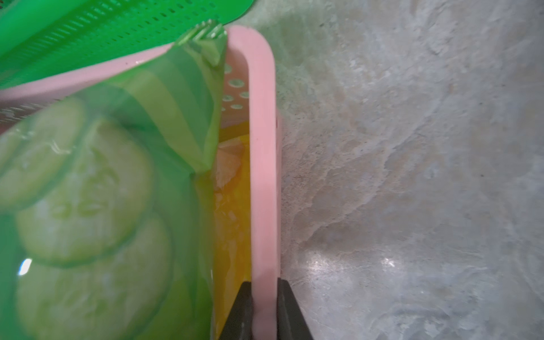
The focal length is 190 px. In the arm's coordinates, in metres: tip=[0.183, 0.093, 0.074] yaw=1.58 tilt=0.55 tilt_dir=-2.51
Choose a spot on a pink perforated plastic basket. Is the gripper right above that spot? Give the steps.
Pink perforated plastic basket: pixel (261, 147)
Spot straight below the gripper: (292, 243)
Gap right in the picture ≈ 0.005 m (measured in the arm's xy plane; from this camera angle, the point appears left of the landing spot)
Gap up in the picture ≈ 0.063 m
Picture right, in the arm's axes = (cos(yaw), sin(yaw)) = (cos(1.58), sin(1.58)) = (-0.009, 1.000)
Picture up, in the arm's axes = (-sin(yaw), cos(yaw)) = (-1.000, -0.009)
Move = gap right * picture right + gap up * picture up = 0.005 * (-0.009, 1.000) + 0.063 * (-1.000, -0.009) = (-0.063, 0.004) m
Target = tip + move = (0.183, 0.093) + (-0.063, 0.004) = (0.120, 0.097) m
Length of the move = sqrt((-0.063)^2 + 0.004^2) = 0.063 m
Lined up (within 0.02 m)? 0.063 >= 0.02, so no
